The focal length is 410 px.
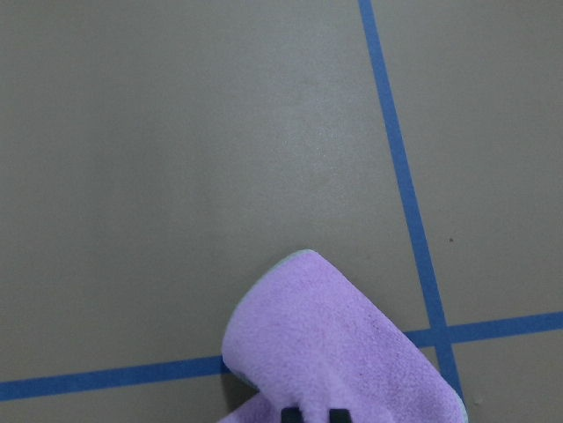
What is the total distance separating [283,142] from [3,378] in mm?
223

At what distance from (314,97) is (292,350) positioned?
181 mm

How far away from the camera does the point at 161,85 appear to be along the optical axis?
0.298m

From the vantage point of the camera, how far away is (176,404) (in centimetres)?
23.0

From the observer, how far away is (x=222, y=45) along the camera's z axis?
1.018 ft

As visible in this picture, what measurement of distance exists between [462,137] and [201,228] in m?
0.191

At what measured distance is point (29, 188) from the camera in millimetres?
271

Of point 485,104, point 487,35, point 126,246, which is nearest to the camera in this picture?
point 126,246

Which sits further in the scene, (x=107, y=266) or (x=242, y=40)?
(x=242, y=40)

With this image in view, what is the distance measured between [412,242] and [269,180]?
0.102 metres

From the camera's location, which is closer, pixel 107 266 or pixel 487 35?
pixel 107 266

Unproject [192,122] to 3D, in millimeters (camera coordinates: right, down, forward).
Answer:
(-64, -63, 289)

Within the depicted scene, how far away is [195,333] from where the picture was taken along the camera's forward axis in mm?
243

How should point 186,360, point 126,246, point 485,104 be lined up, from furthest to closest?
point 485,104, point 126,246, point 186,360

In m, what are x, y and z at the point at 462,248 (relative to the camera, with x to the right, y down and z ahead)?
(0.115, 0.024, 0.261)

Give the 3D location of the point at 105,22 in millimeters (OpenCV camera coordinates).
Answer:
(-138, -146, 316)

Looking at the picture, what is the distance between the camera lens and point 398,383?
0.671 ft

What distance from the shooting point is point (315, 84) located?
300mm

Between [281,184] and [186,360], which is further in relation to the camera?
[281,184]

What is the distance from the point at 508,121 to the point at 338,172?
0.429 ft

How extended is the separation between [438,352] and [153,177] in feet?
0.693

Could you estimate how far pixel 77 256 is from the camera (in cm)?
25.7

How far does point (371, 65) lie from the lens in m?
0.306
